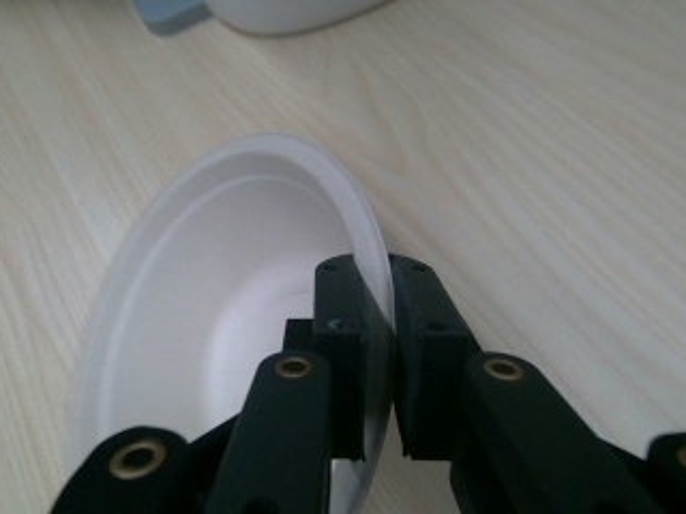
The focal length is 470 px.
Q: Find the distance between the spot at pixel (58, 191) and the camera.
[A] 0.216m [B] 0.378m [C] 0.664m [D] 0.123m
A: [A]
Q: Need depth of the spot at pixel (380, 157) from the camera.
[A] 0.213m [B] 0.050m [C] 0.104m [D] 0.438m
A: [A]
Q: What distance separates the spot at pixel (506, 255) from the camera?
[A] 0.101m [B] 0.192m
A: [B]
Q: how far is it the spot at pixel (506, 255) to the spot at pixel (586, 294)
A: 0.033m
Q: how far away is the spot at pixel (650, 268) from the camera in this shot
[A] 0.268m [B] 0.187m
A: [B]
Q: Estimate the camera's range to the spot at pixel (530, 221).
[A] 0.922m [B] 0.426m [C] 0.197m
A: [C]
